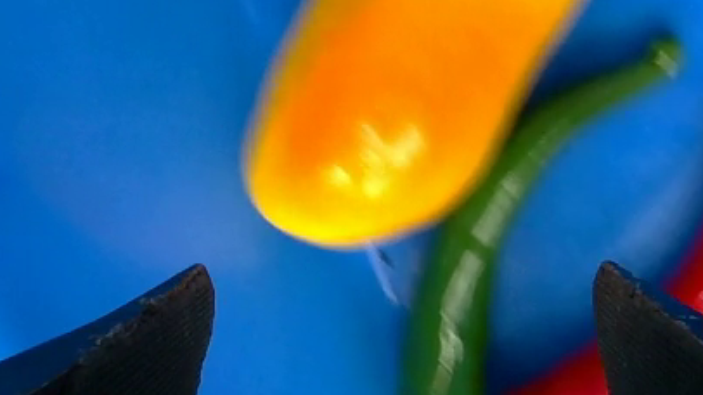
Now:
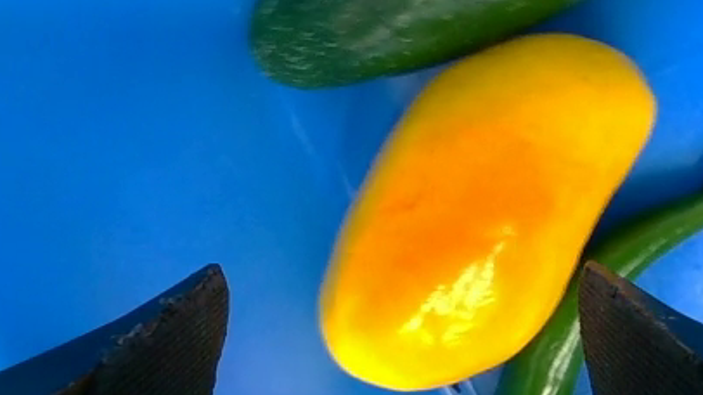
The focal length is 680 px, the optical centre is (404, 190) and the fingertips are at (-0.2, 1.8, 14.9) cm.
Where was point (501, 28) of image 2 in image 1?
out of view
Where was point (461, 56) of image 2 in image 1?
out of view
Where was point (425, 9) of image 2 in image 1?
out of view
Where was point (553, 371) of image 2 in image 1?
[483, 239]
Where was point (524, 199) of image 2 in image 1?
[459, 47]
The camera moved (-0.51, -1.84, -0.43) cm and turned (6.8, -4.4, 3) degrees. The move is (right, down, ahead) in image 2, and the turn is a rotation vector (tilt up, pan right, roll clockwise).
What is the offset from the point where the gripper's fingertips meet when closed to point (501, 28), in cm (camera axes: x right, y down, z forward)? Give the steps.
In image 1: out of view, so can't triangulate
Depth ≈ 17.4 cm
Right of the camera = (x - centre x) × depth / focal length = (501 - 404) × 17.4 / 680 = 2.5 cm
Down from the camera = (y - centre y) × depth / focal length = (28 - 190) × 17.4 / 680 = -4.1 cm
Offset = (right, down, depth) - fingertips = (2.5, -4.1, 17.4) - (-0.2, 1.8, 14.9) = (2.7, -5.9, 2.5) cm
Would the fingertips close on that exact spot? no
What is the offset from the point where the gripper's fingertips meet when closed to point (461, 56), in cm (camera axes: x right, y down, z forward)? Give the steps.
In image 1: out of view, so can't triangulate
Depth ≈ 18.3 cm
Right of the camera = (x - centre x) × depth / focal length = (461 - 404) × 18.3 / 680 = 1.5 cm
Down from the camera = (y - centre y) × depth / focal length = (56 - 190) × 18.3 / 680 = -3.6 cm
Offset = (right, down, depth) - fingertips = (1.5, -3.6, 18.3) - (-0.2, 1.8, 14.9) = (1.7, -5.4, 3.4) cm
Would the fingertips close on that exact spot? no
